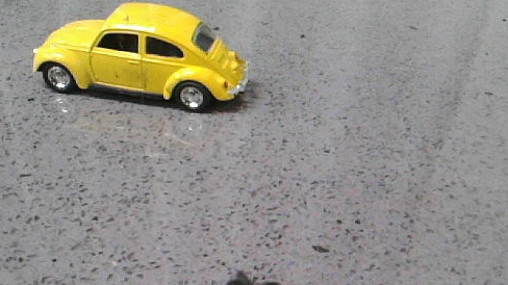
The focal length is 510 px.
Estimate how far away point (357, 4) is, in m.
0.417
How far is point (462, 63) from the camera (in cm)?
33.8
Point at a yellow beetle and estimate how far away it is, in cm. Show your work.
Position in the image: (142, 55)
Edge pixels: (46, 39), (247, 67)
Size in the image = √((247 − 46)² + (67 − 39)²) = 203 px
True size ≈ 10.3 cm
Depth = focal length × true size ÷ size in the image = 510 × 10.3 ÷ 203 = 25.9 cm
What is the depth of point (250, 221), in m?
0.200
